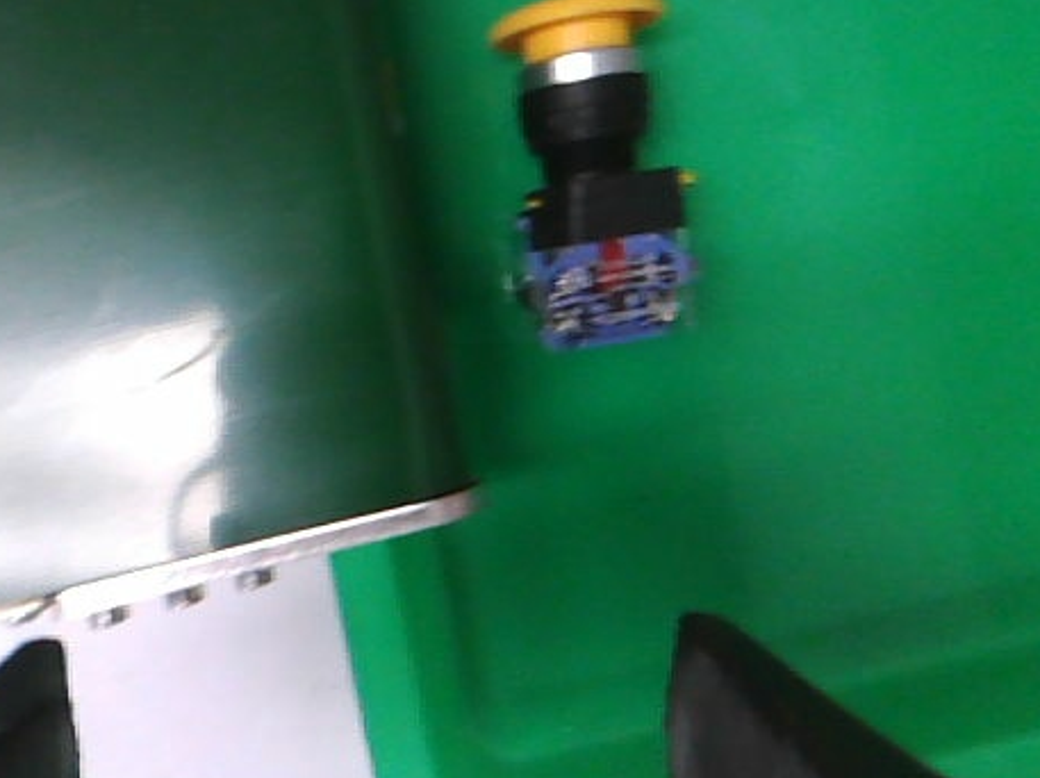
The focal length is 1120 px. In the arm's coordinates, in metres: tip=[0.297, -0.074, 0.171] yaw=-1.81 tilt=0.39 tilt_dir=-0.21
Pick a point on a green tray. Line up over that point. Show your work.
Green tray: at (849, 467)
Going straight down, the gripper lands at: (393, 573)
Offset right in the picture ≈ 0.112 m
Offset up in the picture ≈ 0.021 m
Picture right, in the arm's axes = (cos(yaw), sin(yaw)) = (cos(-1.81), sin(-1.81)) = (-0.237, -0.972)
Picture up, in the arm's axes = (-sin(yaw), cos(yaw)) = (0.972, -0.237)
Move = offset right × picture right + offset up × picture up = 0.112 × (-0.237, -0.972) + 0.021 × (0.972, -0.237) = (-0.006, -0.114) m
Target = tip + move = (0.297, -0.074) + (-0.006, -0.114) = (0.291, -0.188) m
Distance to move = √((-0.006)² + (-0.114)²) = 0.114 m
Already lined up (within 0.02 m)? 0.114 ≥ 0.02, so no
